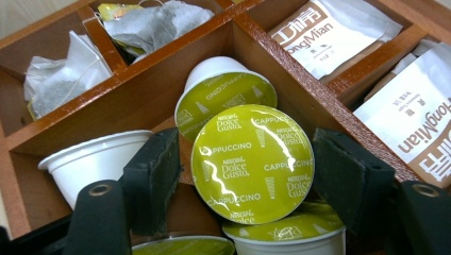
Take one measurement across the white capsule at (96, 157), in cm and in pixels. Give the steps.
Actual size ~ 4.4 cm
Endpoints: (56, 185), (139, 129)
Size in the image = sqrt((139 - 56)**2 + (185 - 129)**2) = 100 px
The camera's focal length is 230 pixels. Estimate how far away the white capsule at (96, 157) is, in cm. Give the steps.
Depth = focal length * actual size / size in the image = 230 * 4.4 / 100 = 10.1 cm
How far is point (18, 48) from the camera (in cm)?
12.7
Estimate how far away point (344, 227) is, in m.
0.077
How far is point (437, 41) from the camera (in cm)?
10.2
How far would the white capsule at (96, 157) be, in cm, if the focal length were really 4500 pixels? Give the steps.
Depth = focal length * actual size / size in the image = 4500 * 4.4 / 100 = 198.0 cm
